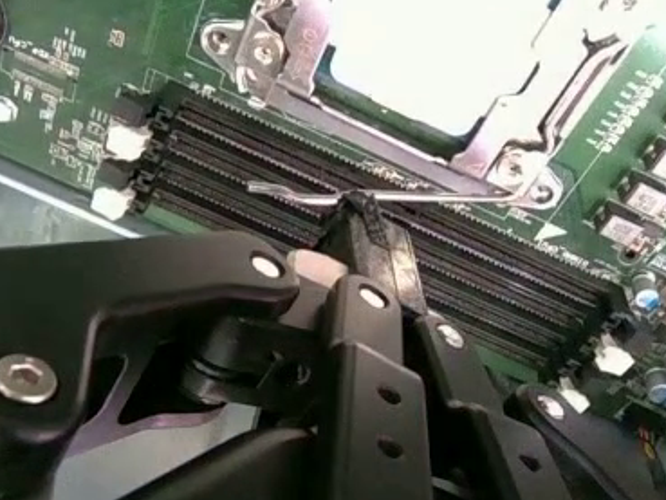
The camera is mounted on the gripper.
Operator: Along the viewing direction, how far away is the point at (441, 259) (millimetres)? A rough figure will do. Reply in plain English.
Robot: The scene depth at the point at (441, 259) is 212 millimetres.
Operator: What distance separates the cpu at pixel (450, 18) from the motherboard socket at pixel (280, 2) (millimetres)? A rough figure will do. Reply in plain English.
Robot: The straight-line distance between the cpu at pixel (450, 18) and the motherboard socket at pixel (280, 2) is 40 millimetres.
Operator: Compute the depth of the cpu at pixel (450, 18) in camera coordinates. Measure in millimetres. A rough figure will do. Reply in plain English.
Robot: The range from the camera to the cpu at pixel (450, 18) is 168 millimetres.
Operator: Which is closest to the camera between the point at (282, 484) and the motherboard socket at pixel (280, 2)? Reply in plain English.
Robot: Depth-wise, of the point at (282, 484) and the motherboard socket at pixel (280, 2), the nearer is the point at (282, 484).
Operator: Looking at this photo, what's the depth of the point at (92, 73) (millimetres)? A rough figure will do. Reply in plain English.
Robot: The estimated depth of the point at (92, 73) from the camera is 197 millimetres.
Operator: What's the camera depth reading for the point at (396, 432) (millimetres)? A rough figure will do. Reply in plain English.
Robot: The camera is separated from the point at (396, 432) by 87 millimetres.
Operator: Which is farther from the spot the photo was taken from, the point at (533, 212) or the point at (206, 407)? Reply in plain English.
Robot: For the point at (533, 212) versus the point at (206, 407), the deeper object is the point at (533, 212).
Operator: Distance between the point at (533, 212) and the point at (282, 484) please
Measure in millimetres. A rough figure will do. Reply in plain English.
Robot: The straight-line distance between the point at (533, 212) and the point at (282, 484) is 140 millimetres.
